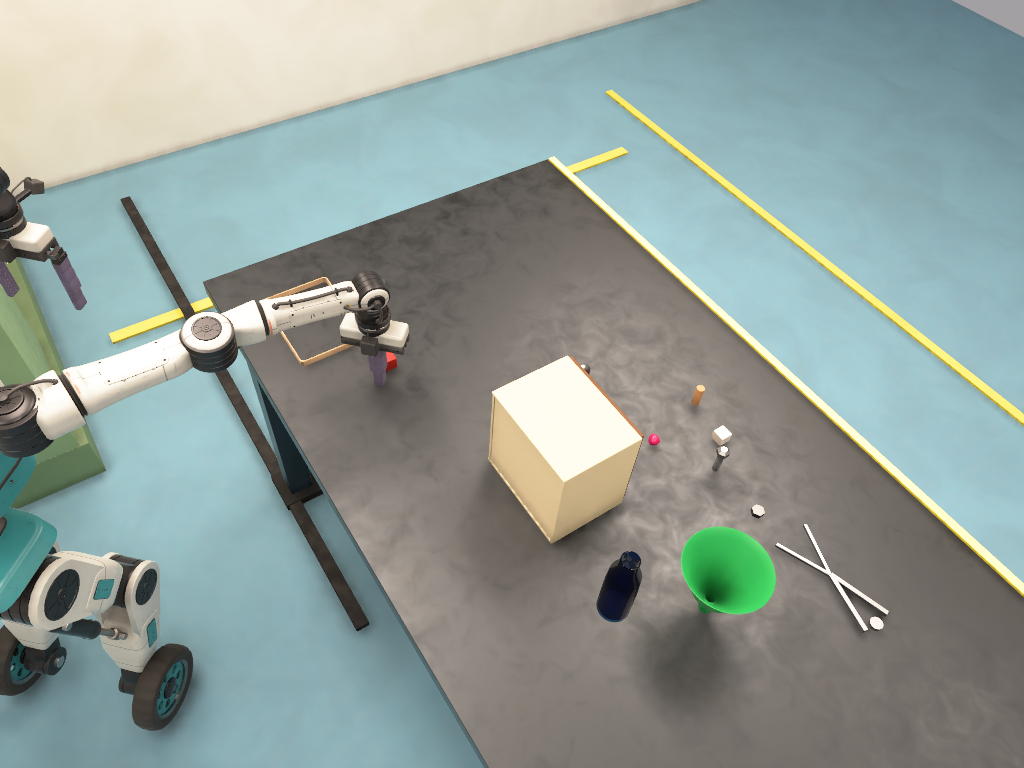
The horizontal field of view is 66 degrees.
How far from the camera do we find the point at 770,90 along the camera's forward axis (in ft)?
13.830

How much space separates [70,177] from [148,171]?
1.025 feet

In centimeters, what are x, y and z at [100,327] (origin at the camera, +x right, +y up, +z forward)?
(-151.5, 20.8, 289.9)

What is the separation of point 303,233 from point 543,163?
4.703ft

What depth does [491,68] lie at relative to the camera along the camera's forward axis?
4.190m

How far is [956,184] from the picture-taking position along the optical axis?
377.6 cm

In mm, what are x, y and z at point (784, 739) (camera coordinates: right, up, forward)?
(443, -578, 1280)

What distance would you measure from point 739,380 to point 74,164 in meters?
3.018

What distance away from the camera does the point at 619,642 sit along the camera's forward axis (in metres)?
1.366

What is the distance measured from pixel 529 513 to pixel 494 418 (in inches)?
7.85

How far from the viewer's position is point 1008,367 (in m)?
3.040

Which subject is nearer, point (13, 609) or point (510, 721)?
point (510, 721)

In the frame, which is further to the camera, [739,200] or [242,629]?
[739,200]

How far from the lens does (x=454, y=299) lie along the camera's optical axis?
1864mm

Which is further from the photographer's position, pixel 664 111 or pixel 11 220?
pixel 664 111

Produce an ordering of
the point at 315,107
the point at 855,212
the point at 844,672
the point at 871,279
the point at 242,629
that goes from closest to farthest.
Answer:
the point at 844,672 → the point at 242,629 → the point at 871,279 → the point at 855,212 → the point at 315,107

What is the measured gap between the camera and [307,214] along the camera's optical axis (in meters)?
3.363

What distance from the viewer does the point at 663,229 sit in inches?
135.38

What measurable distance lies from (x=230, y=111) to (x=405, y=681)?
2702 mm

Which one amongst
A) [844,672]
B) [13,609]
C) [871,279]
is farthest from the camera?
[871,279]

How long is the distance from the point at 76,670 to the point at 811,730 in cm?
188.1

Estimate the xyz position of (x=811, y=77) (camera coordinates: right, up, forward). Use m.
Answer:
(1.645, 1.683, 4.326)

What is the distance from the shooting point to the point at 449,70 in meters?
4.127
